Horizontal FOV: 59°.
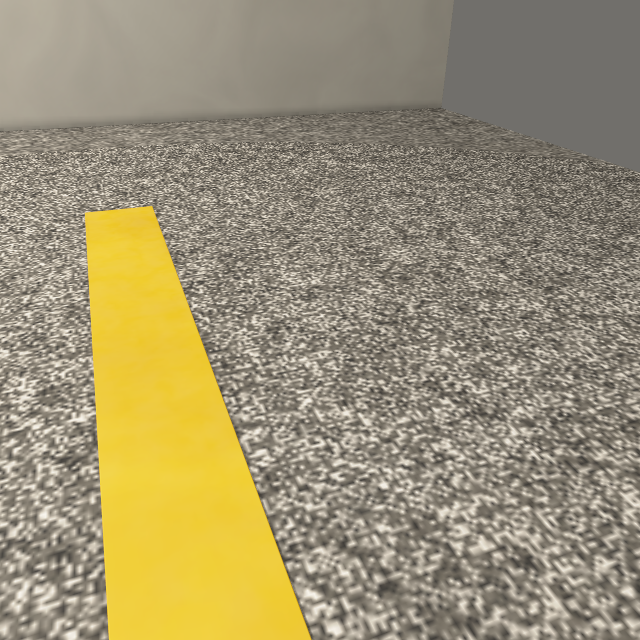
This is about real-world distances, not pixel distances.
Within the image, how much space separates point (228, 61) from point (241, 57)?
5.3cm

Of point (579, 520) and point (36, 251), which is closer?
point (579, 520)

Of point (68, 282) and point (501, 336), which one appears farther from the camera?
point (68, 282)

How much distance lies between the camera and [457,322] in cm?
89.0

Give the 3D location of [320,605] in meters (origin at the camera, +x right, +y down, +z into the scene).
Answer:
(0.000, 0.241, 0.475)

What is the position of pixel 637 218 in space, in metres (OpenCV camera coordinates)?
(0.748, -0.239, 1.324)

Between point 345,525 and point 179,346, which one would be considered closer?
point 345,525

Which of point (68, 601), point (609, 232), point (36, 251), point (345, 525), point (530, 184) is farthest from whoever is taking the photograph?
point (530, 184)

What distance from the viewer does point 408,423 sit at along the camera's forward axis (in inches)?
26.71

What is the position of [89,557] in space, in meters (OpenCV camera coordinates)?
(-0.210, 0.216, 0.512)

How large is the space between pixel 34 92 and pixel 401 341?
1814 mm

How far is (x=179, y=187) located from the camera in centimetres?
147.5

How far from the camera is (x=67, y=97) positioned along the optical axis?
6.655 feet

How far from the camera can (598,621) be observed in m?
0.47

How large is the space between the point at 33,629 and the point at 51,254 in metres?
0.80

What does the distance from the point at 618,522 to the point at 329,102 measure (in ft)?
7.07

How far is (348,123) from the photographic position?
87.98 inches

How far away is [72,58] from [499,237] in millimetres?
1650

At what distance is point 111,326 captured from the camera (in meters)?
0.85

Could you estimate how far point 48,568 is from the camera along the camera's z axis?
1.644 feet

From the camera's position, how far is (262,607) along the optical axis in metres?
0.47

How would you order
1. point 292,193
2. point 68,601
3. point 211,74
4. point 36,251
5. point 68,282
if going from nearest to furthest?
point 68,601 → point 68,282 → point 36,251 → point 292,193 → point 211,74

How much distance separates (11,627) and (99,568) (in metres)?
0.08
